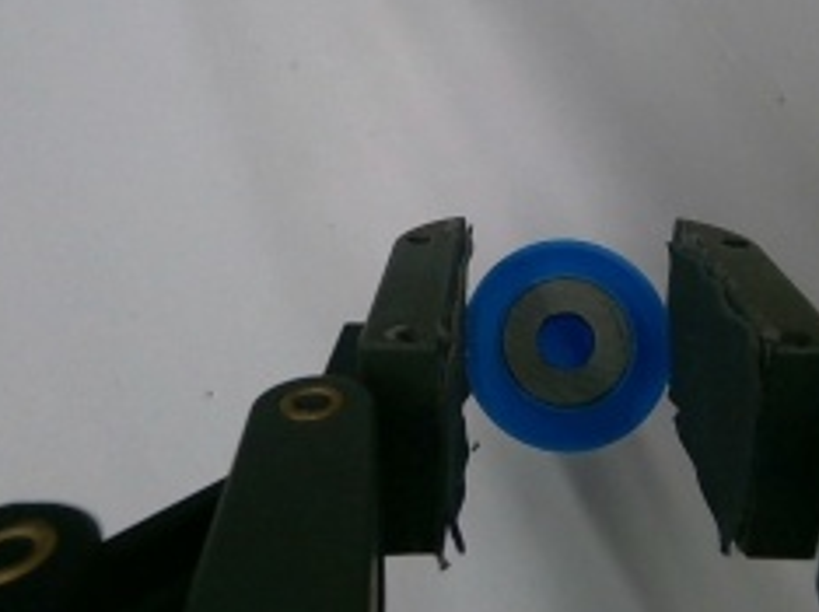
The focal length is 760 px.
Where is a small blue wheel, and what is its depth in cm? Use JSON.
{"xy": [568, 319], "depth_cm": 8.9}
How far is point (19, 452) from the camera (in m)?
0.143
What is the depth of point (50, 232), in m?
0.161
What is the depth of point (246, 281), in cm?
15.2
